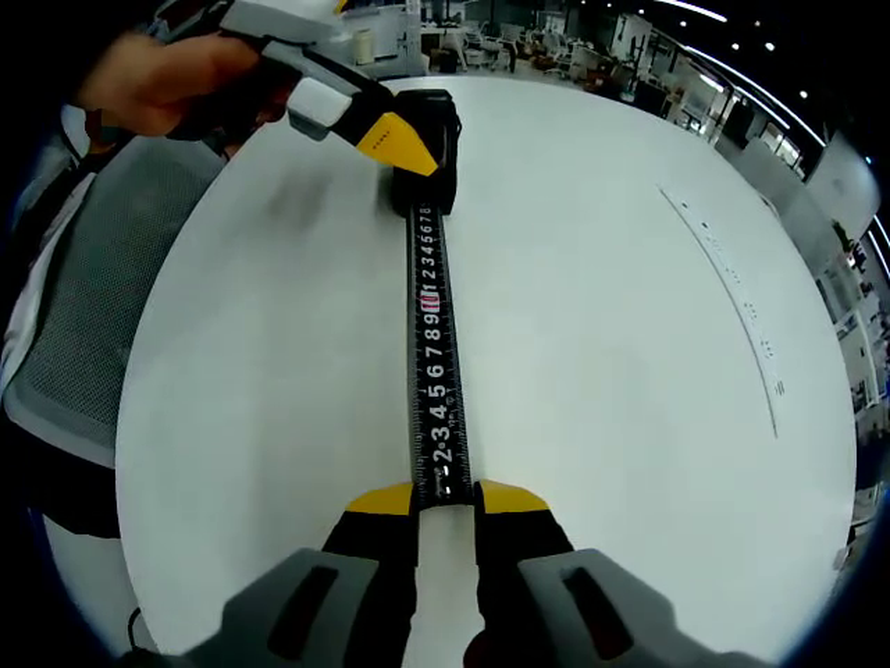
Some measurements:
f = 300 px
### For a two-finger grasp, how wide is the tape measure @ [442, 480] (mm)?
22 millimetres

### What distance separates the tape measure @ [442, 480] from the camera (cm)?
11.0 centimetres

